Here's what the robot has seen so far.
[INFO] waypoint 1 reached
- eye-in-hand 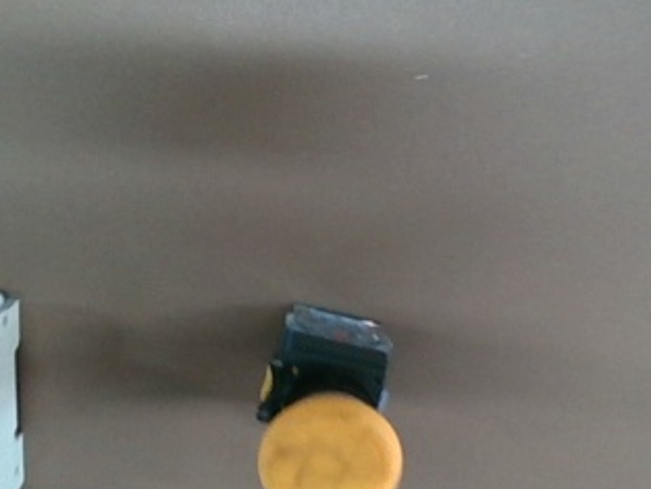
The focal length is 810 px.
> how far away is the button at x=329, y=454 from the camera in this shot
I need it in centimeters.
21.4 cm.
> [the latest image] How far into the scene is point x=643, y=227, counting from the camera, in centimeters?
27.6 cm.
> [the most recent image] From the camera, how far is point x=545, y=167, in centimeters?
27.0 cm.
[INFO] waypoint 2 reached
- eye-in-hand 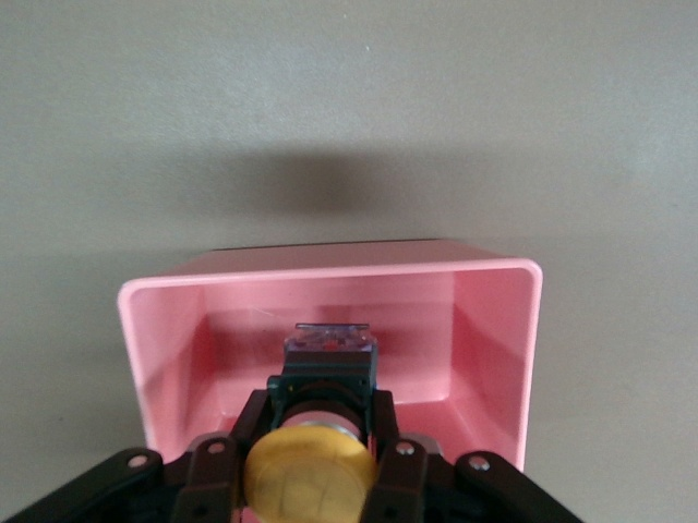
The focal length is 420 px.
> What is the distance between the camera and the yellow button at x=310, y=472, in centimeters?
11.3 cm.
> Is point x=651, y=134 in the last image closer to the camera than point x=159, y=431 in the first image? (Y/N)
Y.
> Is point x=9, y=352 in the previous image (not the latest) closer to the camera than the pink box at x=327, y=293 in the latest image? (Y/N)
N.
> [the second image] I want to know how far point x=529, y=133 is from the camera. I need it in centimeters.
20.9 cm.
